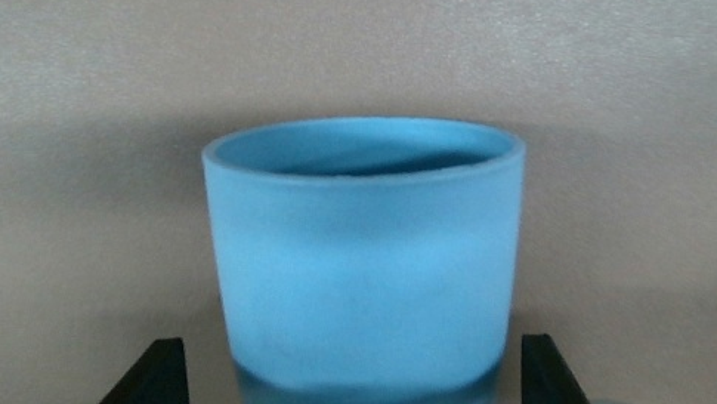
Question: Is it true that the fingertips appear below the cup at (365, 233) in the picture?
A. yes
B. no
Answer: A

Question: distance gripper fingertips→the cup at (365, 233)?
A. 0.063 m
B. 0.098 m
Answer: A

